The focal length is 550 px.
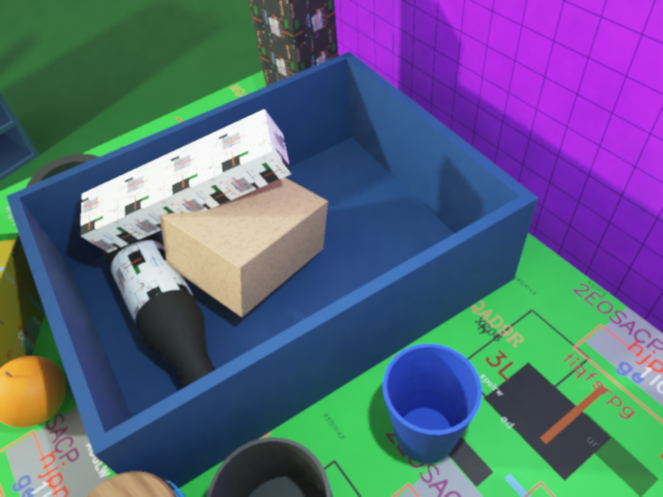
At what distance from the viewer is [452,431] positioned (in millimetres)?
386

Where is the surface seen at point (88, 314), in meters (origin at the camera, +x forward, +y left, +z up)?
(0.575, 0.252, -0.068)

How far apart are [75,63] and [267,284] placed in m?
2.40

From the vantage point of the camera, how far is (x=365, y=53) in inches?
33.21

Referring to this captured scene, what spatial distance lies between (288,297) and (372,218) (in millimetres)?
139

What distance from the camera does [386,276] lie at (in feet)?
1.45

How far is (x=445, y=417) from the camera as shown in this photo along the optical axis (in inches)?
19.00

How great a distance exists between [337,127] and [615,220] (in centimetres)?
34.3

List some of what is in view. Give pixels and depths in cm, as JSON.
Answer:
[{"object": "box", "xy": [247, 242], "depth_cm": 49.3}, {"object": "cup", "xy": [430, 400], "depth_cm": 48.1}, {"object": "bottle", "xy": [162, 307], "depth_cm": 51.1}]

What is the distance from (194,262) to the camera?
20.36 inches

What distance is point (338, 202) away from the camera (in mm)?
661

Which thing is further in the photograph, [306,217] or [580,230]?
[580,230]

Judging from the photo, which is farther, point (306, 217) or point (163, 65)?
point (163, 65)

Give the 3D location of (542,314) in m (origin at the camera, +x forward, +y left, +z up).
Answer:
(0.546, -0.208, -0.065)

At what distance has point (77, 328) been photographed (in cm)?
47.5

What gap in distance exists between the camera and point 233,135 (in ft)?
1.62

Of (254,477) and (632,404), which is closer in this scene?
(254,477)

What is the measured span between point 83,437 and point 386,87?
45.9cm
